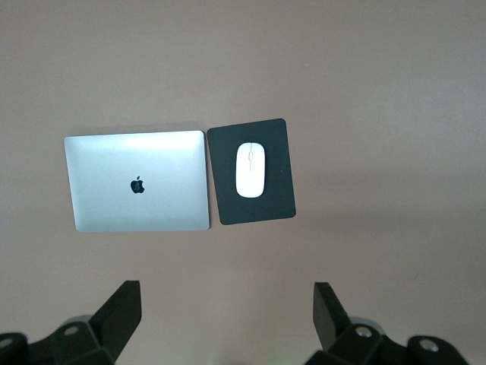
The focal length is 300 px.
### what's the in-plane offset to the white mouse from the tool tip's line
0.021 meters right, 0.085 meters up

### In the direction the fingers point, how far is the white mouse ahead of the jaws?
0.440 meters

